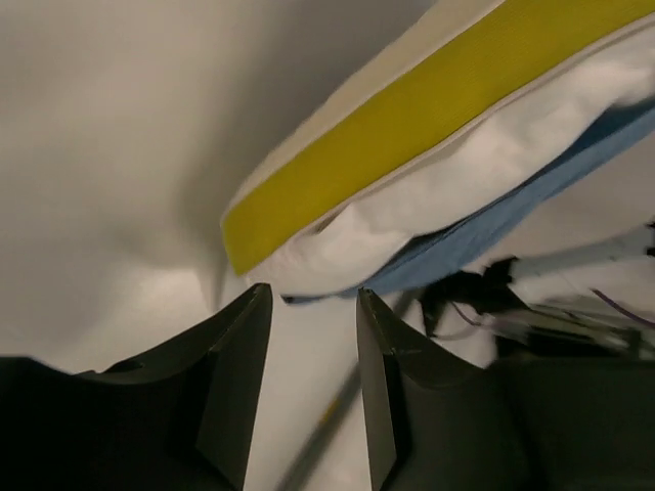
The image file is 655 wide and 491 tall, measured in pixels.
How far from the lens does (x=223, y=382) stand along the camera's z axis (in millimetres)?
84

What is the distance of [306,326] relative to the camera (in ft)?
1.458

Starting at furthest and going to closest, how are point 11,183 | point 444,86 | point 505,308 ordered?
point 505,308
point 11,183
point 444,86

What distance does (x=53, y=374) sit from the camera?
0.126ft

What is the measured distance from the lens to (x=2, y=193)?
0.199 metres

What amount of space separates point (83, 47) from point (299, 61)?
207 millimetres

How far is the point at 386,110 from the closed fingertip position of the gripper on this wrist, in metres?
0.085

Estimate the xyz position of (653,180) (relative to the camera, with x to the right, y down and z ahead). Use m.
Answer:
(0.595, -0.125, 0.725)

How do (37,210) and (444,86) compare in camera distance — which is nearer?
(444,86)

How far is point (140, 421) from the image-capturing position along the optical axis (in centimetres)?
5.1

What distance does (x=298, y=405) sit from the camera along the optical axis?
0.446 m

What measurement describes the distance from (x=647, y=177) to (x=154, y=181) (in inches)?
33.26

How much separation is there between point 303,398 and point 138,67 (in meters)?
0.360

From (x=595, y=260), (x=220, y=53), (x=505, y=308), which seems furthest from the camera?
(x=505, y=308)

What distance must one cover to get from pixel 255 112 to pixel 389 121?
20.1 cm

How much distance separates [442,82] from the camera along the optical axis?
16.2cm

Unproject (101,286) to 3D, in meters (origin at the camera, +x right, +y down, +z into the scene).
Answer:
(-0.139, 0.023, 0.247)

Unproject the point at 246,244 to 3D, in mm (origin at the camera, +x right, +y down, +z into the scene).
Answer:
(-43, -2, 212)

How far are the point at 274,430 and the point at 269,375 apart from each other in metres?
0.065

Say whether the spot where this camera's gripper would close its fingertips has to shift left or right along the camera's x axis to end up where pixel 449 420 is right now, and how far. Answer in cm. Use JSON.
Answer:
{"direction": "right", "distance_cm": 1.9}

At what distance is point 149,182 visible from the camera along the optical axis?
0.874ft

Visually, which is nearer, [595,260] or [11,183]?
[11,183]

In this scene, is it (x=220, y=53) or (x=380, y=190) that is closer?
(x=380, y=190)

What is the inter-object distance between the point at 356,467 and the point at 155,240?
475 mm

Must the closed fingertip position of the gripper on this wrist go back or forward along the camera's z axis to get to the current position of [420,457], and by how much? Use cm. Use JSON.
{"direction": "back", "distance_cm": 9.2}

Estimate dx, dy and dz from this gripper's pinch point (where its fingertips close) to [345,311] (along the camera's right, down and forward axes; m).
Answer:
(0.029, 0.063, 0.367)

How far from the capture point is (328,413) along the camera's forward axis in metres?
0.501
